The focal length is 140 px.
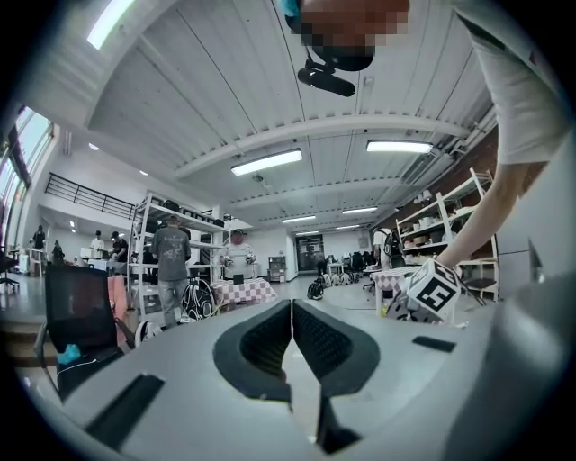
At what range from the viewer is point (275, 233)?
560.3 cm

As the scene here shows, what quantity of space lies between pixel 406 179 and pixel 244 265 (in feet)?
14.126

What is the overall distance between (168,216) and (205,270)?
2.534 metres

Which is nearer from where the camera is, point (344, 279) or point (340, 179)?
point (340, 179)

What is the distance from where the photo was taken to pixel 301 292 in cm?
393.5

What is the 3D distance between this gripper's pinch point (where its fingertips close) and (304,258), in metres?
5.747

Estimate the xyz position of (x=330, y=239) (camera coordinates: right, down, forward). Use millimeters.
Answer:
(1696, 336, 5549)

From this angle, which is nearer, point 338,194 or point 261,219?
point 338,194

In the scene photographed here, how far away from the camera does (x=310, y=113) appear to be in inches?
59.24

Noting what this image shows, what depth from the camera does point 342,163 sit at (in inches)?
102.53

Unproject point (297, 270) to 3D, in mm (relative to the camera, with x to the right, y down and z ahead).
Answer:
(313, 1694, 5803)

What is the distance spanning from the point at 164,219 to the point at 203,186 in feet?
4.930

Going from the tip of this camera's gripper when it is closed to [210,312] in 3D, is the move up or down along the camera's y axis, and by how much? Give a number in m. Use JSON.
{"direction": "down", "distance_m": 0.768}

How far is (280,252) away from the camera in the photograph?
213.79 inches

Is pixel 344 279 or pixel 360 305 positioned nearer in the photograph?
pixel 360 305

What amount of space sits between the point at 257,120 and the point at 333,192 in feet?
8.475

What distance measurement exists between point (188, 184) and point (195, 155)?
0.962 m

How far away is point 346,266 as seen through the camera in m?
5.313

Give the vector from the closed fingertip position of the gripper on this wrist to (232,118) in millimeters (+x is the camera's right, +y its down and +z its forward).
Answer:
(-796, -1611, 1340)

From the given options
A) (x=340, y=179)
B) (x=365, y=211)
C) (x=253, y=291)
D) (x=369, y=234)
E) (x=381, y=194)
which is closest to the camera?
(x=253, y=291)

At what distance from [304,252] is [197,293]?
4869 mm

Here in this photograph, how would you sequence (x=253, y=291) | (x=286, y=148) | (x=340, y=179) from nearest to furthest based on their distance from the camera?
(x=253, y=291) → (x=286, y=148) → (x=340, y=179)

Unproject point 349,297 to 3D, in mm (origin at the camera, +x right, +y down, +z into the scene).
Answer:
(1486, 1647, 3049)

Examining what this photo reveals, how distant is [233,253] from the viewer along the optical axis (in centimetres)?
230.1

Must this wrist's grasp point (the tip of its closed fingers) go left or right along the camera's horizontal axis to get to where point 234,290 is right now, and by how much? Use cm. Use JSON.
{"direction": "left", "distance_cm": 73.3}

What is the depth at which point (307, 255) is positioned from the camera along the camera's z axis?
5.712m

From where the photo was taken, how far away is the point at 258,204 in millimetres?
3979
